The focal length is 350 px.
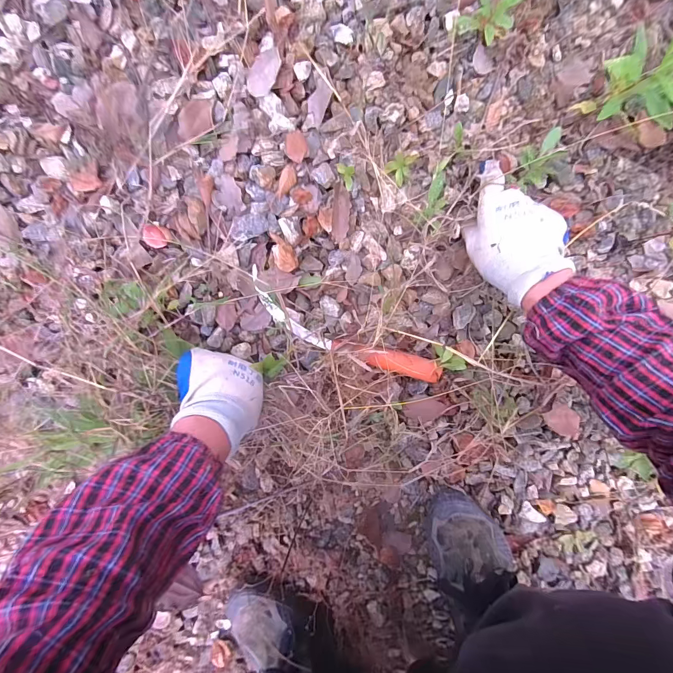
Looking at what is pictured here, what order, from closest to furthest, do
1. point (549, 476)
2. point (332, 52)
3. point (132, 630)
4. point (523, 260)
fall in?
point (132, 630), point (523, 260), point (332, 52), point (549, 476)

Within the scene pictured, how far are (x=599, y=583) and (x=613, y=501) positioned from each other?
114 millimetres

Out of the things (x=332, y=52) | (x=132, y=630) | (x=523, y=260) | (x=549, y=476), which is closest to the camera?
(x=132, y=630)

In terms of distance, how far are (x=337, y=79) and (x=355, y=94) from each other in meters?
0.029

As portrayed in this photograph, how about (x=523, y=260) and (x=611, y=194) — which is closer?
(x=523, y=260)

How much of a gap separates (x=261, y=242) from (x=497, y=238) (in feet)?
0.873

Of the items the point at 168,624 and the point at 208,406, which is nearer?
the point at 208,406

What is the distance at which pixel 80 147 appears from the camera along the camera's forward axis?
44.4 cm

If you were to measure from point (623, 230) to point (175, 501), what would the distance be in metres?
0.568

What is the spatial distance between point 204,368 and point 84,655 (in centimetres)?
23.0

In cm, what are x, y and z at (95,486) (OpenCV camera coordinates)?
(-17.6, 11.0, 25.9)

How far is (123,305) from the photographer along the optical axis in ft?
1.273

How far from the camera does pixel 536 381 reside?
1.454 feet

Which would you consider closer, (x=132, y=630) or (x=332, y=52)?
(x=132, y=630)

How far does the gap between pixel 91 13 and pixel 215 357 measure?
455 millimetres

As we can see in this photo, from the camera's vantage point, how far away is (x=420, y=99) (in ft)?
1.419

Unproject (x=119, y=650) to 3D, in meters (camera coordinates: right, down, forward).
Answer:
(-0.132, 0.191, 0.216)

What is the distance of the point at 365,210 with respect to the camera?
0.431 meters

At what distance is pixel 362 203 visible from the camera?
42.9 centimetres

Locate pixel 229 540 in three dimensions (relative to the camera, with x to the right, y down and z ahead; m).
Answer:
(-0.143, 0.273, 0.474)

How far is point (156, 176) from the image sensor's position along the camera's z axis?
437 mm

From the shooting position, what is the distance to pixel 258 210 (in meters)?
0.439

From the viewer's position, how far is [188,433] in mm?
319
